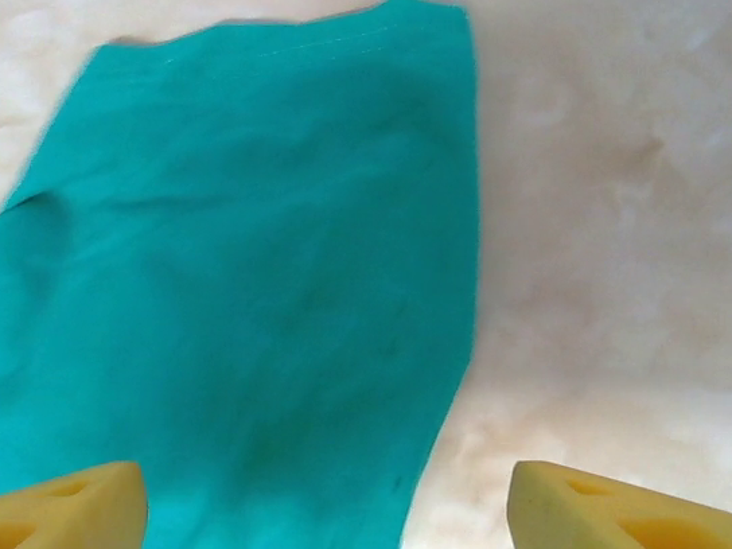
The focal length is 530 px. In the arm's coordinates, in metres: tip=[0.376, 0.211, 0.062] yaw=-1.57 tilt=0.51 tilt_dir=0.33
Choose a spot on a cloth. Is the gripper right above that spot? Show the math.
Cloth: at (218, 289)
Spot straight below the gripper: (359, 426)
Offset right in the image ≈ -0.038 m
Offset up in the image ≈ 0.036 m
Image right, in the arm's axes = (cos(yaw), sin(yaw)) = (cos(-1.57), sin(-1.57)) = (0.001, -1.000)
Image up, in the arm's axes = (-sin(yaw), cos(yaw)) = (1.000, 0.001)
Move = offset right × image right + offset up × image up = -0.038 × (0.001, -1.000) + 0.036 × (1.000, 0.001) = (0.036, 0.038) m
New position = tip + move = (0.376, 0.211) + (0.036, 0.038) = (0.412, 0.249) m
Length of the move = √(0.036² + 0.038²) = 0.052 m
Lined up (within 0.02 m)? 0.052 ≥ 0.02, so no
